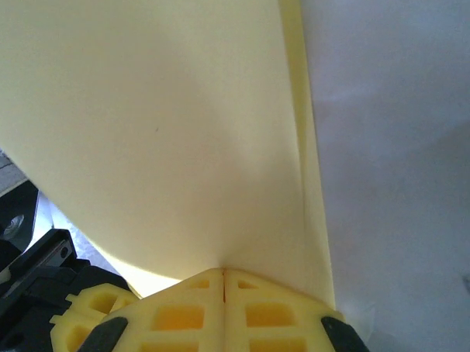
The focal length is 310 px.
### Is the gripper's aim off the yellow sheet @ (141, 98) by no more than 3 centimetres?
No.

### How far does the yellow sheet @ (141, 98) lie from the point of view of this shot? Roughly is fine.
It's 8 centimetres away.

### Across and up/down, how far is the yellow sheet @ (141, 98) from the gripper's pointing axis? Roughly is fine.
It's 2 centimetres to the left and 5 centimetres up.

